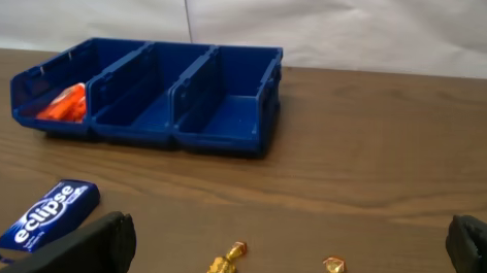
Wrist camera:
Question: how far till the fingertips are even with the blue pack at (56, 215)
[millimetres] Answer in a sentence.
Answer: The along-axis distance from the fingertips to the blue pack at (56, 215) works out to 133 millimetres.

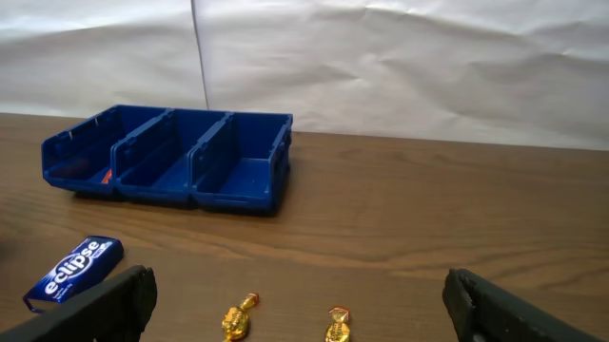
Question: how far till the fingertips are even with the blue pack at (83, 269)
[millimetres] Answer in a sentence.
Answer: The along-axis distance from the fingertips to the blue pack at (83, 269) works out to 133 millimetres.

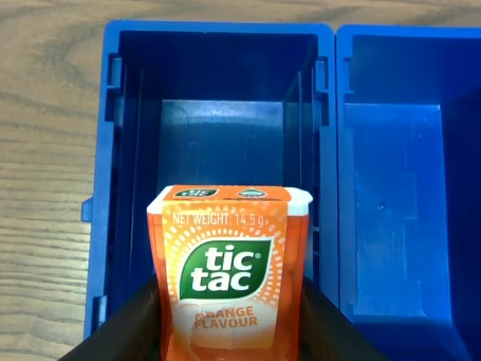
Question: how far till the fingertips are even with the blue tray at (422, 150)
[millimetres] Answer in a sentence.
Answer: The along-axis distance from the fingertips to the blue tray at (422, 150) works out to 134 millimetres.

